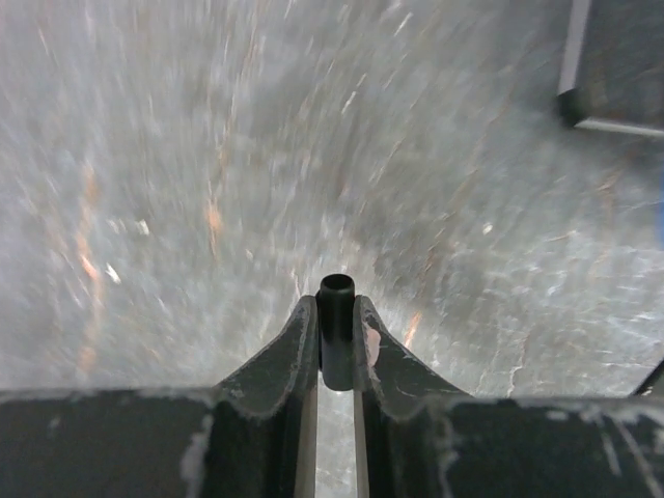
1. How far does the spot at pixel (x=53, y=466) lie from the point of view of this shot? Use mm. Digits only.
34
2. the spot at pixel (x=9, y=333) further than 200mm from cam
Yes.
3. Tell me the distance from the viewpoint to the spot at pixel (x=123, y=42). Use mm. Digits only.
324
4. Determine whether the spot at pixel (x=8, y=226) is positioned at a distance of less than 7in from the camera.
No.
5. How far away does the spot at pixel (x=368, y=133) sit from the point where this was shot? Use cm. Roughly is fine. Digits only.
31
